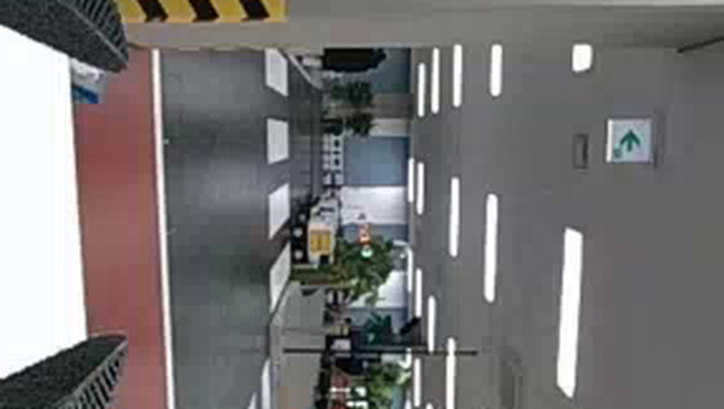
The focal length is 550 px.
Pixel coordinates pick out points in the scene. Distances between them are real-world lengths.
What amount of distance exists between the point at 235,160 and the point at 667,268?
3454 mm

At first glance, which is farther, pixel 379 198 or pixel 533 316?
pixel 379 198

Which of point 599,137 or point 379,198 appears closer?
point 599,137

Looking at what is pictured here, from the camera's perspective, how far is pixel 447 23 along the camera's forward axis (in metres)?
2.233

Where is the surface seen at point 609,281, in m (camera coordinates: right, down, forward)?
(1.592, 0.496, 3.578)

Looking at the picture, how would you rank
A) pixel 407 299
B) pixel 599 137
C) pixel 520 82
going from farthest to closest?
pixel 407 299
pixel 520 82
pixel 599 137

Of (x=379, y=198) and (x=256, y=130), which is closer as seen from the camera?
(x=256, y=130)

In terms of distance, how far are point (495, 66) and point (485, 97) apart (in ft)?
1.892

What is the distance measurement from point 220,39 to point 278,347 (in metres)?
5.035

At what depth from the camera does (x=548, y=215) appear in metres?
4.687

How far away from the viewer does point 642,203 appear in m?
3.178

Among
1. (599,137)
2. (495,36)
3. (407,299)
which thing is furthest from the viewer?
(407,299)

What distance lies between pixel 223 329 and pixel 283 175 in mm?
3871

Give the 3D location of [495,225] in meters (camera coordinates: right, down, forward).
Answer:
(1.553, 0.248, 6.441)

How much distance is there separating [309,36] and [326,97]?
430.34 inches

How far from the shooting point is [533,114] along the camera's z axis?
5.079 m

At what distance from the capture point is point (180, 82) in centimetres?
332.8

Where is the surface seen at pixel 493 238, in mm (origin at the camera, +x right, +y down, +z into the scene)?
(1535, 399, 6488)

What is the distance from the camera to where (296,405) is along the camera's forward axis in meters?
8.656

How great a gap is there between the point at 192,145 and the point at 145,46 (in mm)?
1073

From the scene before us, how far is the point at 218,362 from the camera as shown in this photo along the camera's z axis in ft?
13.955

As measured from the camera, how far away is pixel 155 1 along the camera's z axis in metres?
1.961

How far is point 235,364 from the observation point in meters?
4.861
